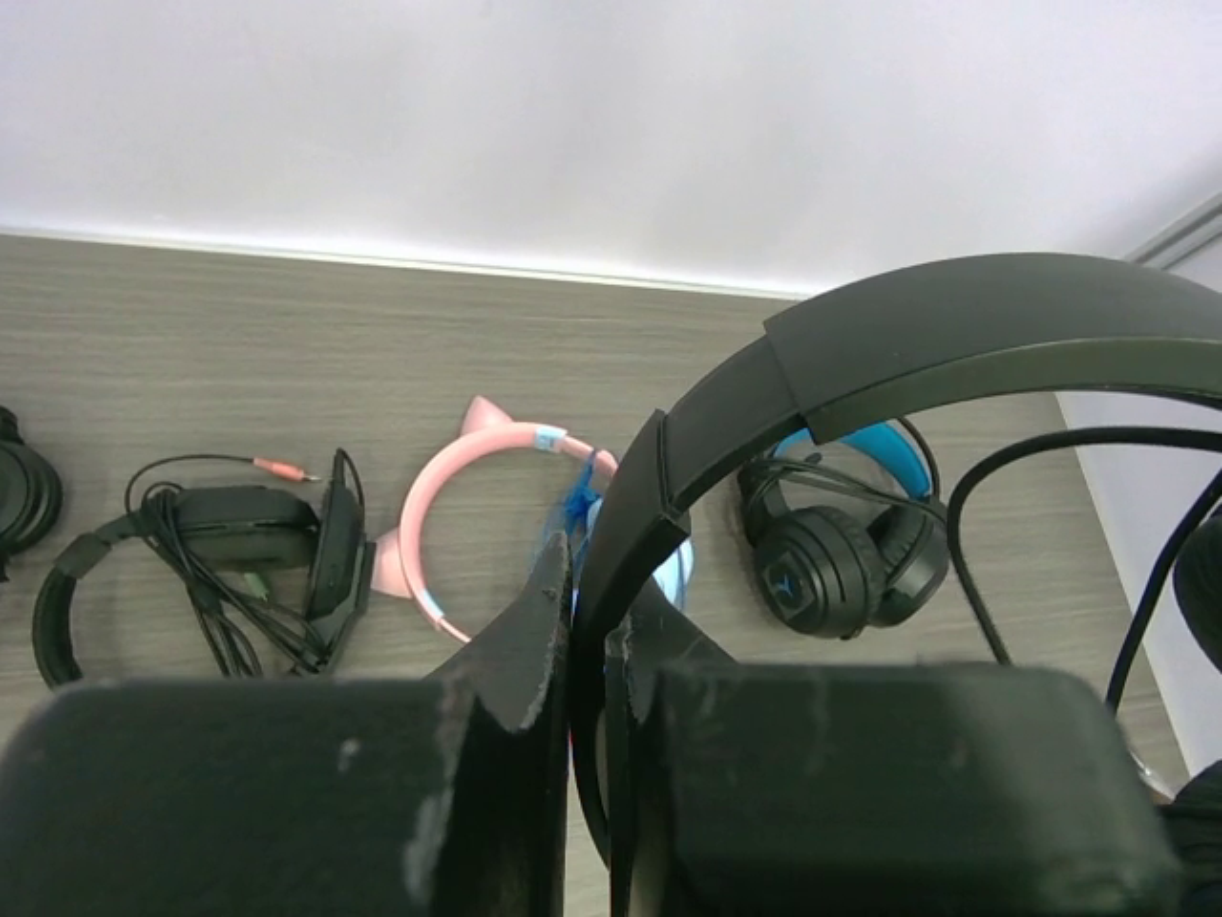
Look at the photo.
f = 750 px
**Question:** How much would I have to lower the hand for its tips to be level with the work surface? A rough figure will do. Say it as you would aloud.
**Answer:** three hundred ninety-nine millimetres

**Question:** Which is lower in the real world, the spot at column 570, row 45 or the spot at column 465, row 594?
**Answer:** the spot at column 465, row 594

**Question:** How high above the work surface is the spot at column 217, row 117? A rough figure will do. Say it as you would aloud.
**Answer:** one hundred twenty millimetres

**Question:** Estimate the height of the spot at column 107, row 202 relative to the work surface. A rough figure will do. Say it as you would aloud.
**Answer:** twenty-six millimetres

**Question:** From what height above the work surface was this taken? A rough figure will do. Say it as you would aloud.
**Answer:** five hundred thirty-eight millimetres

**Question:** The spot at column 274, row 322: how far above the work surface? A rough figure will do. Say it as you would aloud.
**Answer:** zero millimetres

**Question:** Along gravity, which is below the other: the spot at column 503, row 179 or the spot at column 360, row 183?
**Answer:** the spot at column 360, row 183

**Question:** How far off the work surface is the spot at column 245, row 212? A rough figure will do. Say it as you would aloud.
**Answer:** thirty millimetres

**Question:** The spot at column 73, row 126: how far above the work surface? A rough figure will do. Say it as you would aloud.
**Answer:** ninety-six millimetres

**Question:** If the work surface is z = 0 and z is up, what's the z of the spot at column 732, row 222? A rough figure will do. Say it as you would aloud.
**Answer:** eighty-one millimetres

